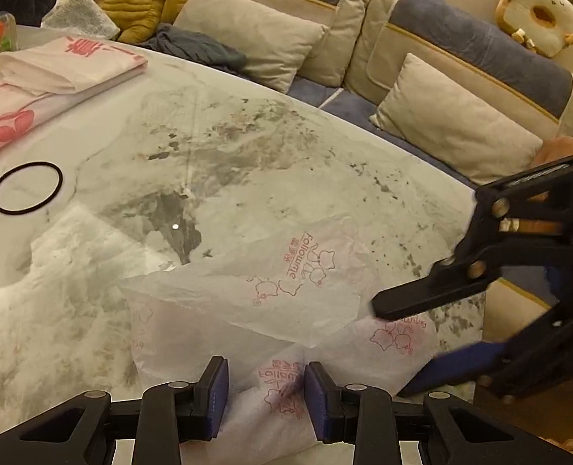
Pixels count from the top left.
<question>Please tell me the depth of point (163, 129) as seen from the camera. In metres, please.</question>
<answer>0.289 m</answer>
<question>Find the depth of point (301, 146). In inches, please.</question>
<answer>12.4 in</answer>
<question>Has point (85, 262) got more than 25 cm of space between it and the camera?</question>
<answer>No</answer>
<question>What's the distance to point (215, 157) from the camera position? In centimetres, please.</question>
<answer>27.7 cm</answer>
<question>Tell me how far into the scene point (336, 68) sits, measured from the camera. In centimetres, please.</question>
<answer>122.4 cm</answer>
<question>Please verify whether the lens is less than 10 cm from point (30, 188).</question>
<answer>No</answer>
